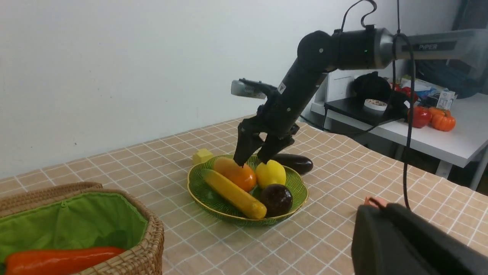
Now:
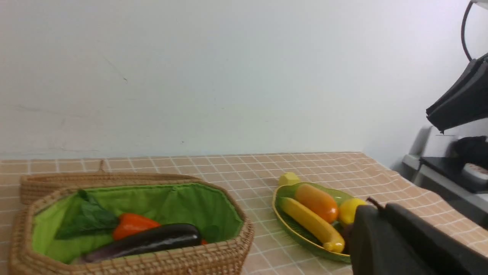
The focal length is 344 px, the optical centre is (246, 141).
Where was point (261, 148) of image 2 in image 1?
[169, 130]
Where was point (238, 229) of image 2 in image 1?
[144, 231]
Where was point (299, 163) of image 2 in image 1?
[211, 136]
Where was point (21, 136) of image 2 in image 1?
out of view
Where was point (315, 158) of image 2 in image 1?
[228, 127]
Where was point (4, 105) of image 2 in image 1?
out of view
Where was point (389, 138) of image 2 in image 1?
hidden
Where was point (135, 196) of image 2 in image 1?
[18, 225]
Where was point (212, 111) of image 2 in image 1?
[103, 103]
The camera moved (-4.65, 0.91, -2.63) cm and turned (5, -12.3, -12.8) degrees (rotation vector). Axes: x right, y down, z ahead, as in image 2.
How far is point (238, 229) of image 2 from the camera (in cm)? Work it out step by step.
In image 1: (144, 231)
Lens distortion: small
Corrected for the turn = (144, 231) rotated by (-5, 12.3, 12.8) degrees = (199, 242)
Parallax in x = 199 - 238 = -39 px
Pixels from centre = 199 - 246 = -47 px
Depth = (focal length × move right - pixels from centre × move ahead) / parallax = (344 × (-4.65) - (-47) × (-2.63)) / (-39) = (-1599.6 - 123.61) / (-39) = -1723.21 / (-39) = 44.2 cm
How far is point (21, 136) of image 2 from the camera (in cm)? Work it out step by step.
In image 1: out of view, so can't triangulate
Estimated depth ≈ 66.8 cm
